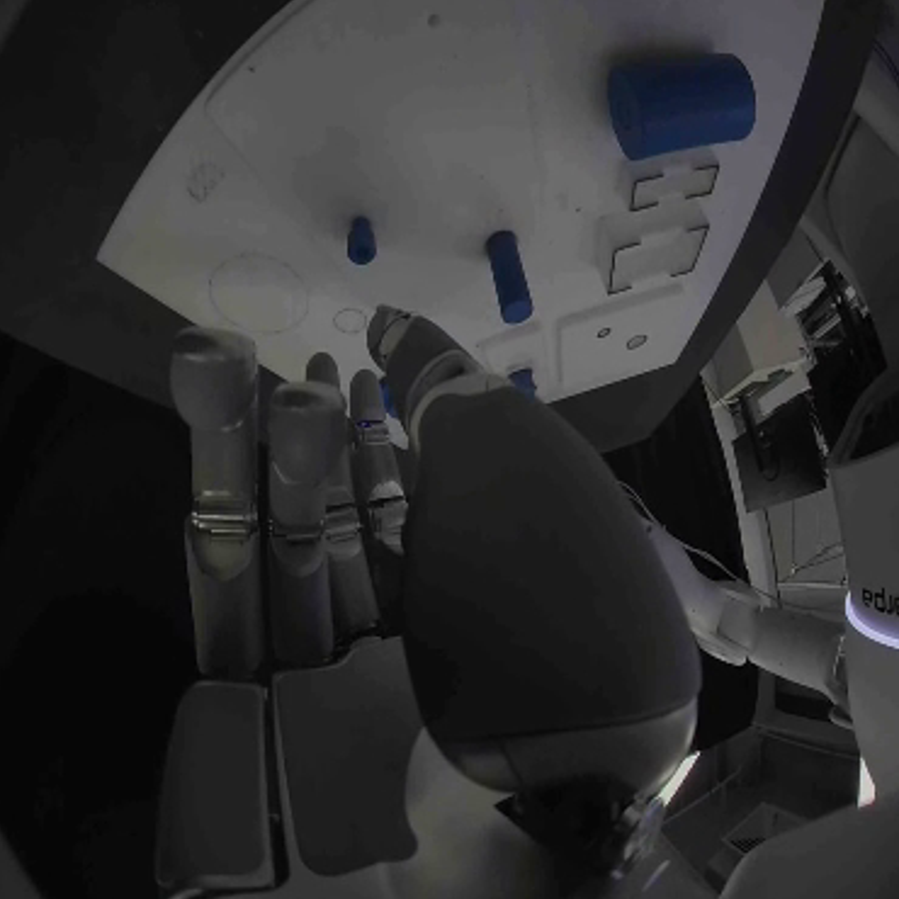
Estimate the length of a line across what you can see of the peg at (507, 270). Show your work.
Actual span ≈ 4.0 cm
Endpoints: (497, 231), (520, 321)
Span in pixels = √((520 - 497)² + (321 - 231)²) = 93 px
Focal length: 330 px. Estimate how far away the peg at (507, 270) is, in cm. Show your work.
Depth = focal length · actual span / span in pixels = 330 · 4.0 / 93 = 14.2 cm
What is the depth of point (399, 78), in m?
0.084
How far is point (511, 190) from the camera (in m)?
0.131
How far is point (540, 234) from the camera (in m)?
0.155
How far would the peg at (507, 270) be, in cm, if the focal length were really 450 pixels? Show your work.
Depth = focal length · actual span / span in pixels = 450 · 4.0 / 93 = 19.4 cm
